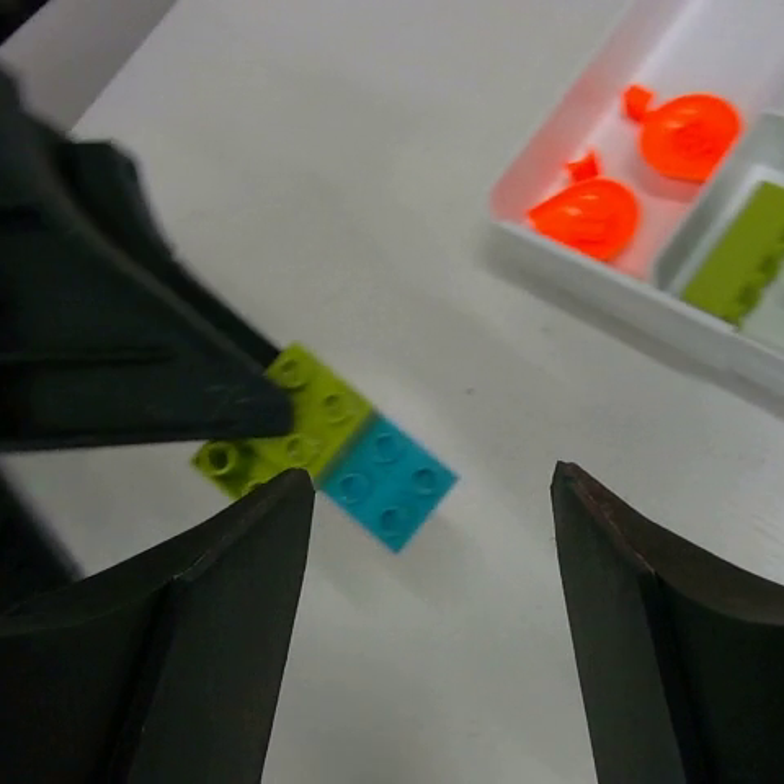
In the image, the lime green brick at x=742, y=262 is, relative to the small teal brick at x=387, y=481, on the right.
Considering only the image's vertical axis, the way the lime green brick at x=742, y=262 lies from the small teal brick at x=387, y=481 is up.
